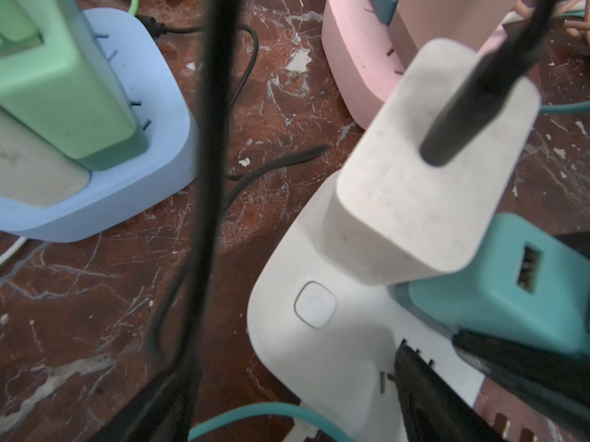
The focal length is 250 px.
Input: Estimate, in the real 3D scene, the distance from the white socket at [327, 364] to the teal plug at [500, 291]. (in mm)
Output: 65 millimeters
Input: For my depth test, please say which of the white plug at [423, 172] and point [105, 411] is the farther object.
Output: point [105, 411]
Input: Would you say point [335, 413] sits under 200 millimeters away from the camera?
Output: yes
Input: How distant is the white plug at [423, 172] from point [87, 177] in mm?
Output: 127 millimeters
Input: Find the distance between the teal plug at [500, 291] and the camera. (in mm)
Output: 60 millimeters
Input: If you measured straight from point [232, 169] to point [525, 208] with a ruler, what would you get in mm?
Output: 180 millimeters
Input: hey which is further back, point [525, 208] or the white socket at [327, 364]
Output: point [525, 208]
